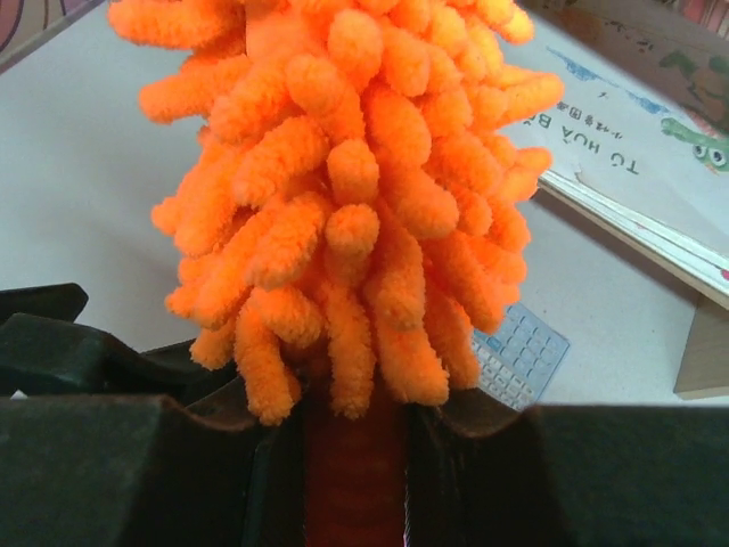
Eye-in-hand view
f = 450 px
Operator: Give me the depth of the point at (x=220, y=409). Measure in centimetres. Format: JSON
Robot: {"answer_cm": 7.5}
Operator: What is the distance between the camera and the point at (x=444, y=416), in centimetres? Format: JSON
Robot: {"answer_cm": 7.2}
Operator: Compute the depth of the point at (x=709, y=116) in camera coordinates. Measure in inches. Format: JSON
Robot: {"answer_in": 11.6}
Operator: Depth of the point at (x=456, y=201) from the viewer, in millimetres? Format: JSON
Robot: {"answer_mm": 84}
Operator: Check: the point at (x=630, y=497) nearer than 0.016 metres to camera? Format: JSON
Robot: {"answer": false}
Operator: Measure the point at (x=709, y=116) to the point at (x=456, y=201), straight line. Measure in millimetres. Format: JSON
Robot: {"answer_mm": 312}
